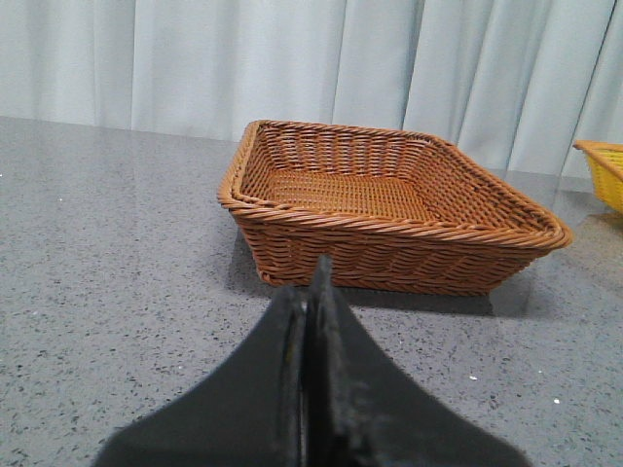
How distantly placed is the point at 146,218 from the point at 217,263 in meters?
0.111

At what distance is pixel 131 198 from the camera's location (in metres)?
0.479

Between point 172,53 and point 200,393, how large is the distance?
733 millimetres

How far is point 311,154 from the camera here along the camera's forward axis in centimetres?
60.2

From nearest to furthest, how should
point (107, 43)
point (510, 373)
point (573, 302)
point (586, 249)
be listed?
point (510, 373), point (573, 302), point (586, 249), point (107, 43)

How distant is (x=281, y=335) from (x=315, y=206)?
39.0 cm

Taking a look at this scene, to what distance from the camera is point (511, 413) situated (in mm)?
245

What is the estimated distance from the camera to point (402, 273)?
0.332m

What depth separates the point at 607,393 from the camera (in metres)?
0.269

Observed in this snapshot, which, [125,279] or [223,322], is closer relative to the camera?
[223,322]

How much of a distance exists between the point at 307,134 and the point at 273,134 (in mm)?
43

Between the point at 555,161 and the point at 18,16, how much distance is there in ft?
2.846

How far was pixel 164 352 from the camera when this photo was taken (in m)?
0.261

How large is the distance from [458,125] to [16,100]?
0.701m

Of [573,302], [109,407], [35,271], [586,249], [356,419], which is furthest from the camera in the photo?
[586,249]

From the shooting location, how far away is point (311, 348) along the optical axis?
4.04 inches

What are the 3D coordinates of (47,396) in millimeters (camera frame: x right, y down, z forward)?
(-122, 85, 222)

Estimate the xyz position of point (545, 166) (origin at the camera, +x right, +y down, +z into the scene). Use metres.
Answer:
(0.394, -0.076, 0.812)

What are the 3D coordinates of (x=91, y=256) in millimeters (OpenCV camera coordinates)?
(-163, 33, 354)

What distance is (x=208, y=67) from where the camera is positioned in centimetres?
73.6

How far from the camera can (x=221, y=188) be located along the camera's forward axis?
0.326 meters

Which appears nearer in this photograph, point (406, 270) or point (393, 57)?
point (406, 270)

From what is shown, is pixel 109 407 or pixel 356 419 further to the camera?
pixel 109 407
